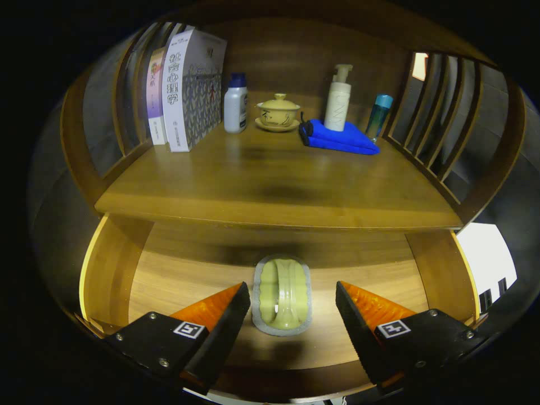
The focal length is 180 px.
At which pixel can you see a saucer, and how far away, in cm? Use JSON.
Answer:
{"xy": [277, 129], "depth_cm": 31.1}

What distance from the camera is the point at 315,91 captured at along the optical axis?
0.336 meters

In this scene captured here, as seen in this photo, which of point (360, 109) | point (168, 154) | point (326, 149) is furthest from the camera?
point (360, 109)

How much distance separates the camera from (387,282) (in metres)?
0.218

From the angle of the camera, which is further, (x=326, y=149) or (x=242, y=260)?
(x=326, y=149)

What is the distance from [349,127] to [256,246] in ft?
1.087

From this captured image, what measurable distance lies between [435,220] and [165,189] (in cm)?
33.9

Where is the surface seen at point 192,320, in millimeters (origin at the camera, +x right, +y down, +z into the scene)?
(-48, 75, 77)

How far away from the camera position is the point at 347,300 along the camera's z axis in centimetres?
9.9

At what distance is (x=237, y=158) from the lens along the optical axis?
0.241m

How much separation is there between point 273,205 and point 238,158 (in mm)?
107

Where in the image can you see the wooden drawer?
(112,275)

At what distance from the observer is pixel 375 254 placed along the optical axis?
25.8 centimetres

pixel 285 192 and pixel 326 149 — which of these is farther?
pixel 326 149

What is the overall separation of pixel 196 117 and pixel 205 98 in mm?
50

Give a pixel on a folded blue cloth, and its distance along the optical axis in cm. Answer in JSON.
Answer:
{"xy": [340, 139], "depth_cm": 28.1}

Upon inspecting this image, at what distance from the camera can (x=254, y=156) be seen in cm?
24.7

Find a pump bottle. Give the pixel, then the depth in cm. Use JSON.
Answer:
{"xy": [338, 98], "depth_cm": 28.0}

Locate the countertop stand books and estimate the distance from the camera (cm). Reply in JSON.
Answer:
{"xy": [185, 90], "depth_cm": 18.5}

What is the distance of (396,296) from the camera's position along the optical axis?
0.198 meters

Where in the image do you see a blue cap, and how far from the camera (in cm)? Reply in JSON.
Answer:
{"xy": [237, 80], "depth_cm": 23.4}

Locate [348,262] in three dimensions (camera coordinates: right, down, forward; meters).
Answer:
(0.118, 0.105, 0.249)

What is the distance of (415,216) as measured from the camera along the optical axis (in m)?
0.172
